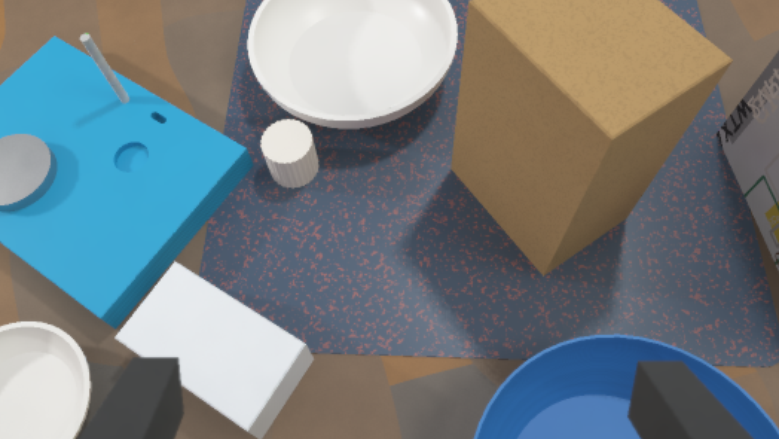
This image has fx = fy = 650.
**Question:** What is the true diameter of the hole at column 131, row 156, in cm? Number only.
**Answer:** 1.9

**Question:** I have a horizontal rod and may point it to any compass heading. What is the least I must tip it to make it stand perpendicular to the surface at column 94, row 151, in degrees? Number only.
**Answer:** 90

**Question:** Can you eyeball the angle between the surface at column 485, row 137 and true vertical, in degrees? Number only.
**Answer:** 0

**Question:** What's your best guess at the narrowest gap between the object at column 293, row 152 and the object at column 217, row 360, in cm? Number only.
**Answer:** 6.9

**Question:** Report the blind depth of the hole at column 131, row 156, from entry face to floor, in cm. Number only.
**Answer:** 0.4

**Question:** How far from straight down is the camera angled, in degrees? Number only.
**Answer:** 25

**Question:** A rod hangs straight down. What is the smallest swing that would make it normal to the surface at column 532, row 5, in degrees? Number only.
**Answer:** 0

